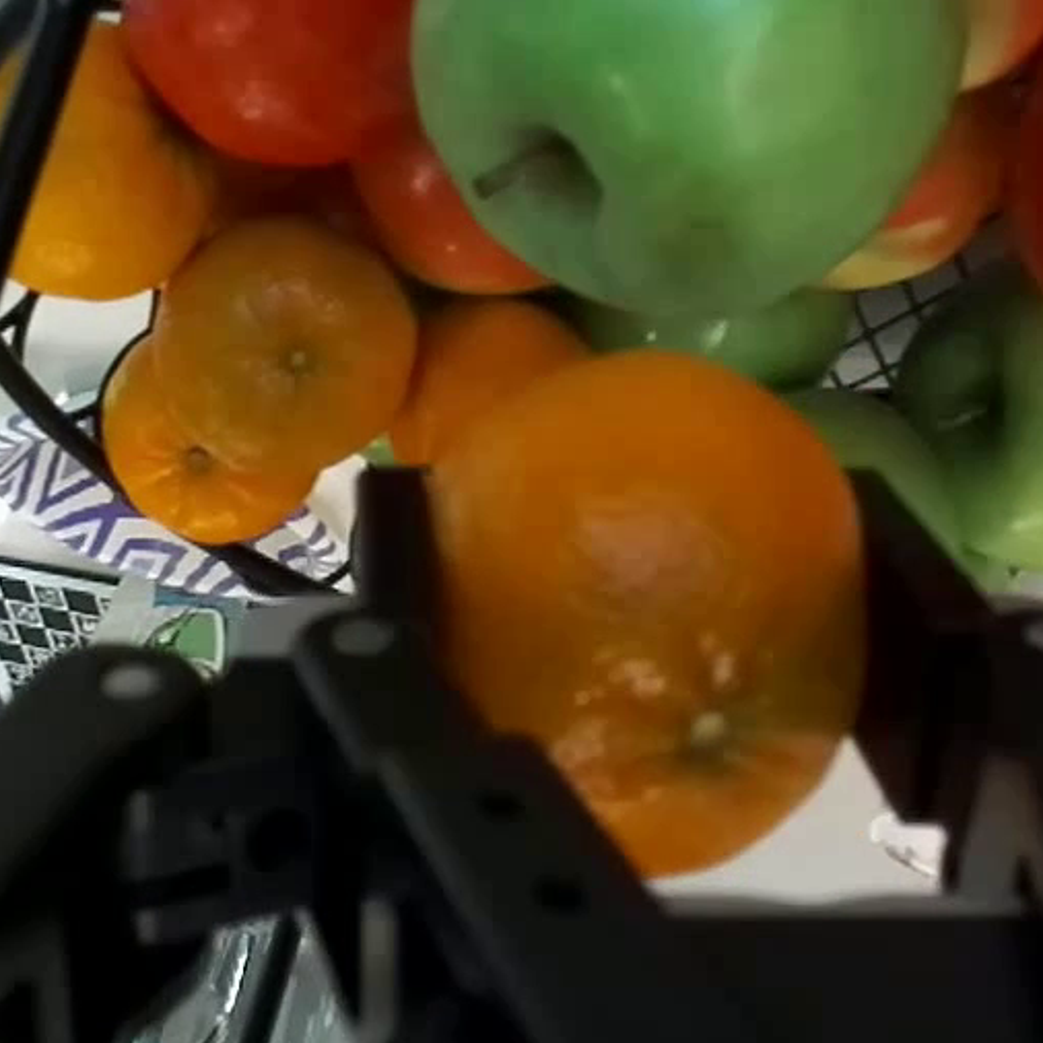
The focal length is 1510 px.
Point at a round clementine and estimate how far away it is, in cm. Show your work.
Position in the image: (644, 510)
Endpoints: (491, 416), (832, 757)
Size in pixels = √((832 − 491)² + (757 − 416)²) = 482 px
True size ≈ 4.8 cm
Distance = focal length × true size ÷ size in pixels = 1510 × 4.8 ÷ 482 = 15.0 cm
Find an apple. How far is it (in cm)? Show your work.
Position in the image: (681, 31)
Endpoints: (414, 87), (946, 108)
Size in pixels = √((946 − 414)² + (108 − 87)²) = 532 px
True size ≈ 6.9 cm
Distance = focal length × true size ÷ size in pixels = 1510 × 6.9 ÷ 532 = 19.6 cm
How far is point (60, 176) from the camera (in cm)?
28.7
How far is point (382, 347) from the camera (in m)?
0.31
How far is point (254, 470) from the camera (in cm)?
32.2
